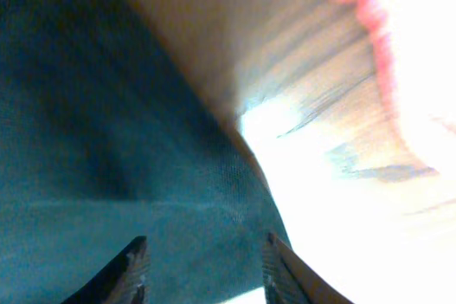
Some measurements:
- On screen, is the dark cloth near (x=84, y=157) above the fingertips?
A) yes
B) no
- A
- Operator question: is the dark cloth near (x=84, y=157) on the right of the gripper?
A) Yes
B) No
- B
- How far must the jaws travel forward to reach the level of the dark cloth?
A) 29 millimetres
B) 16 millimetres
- A
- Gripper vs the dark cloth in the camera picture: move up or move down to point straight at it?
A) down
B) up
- B
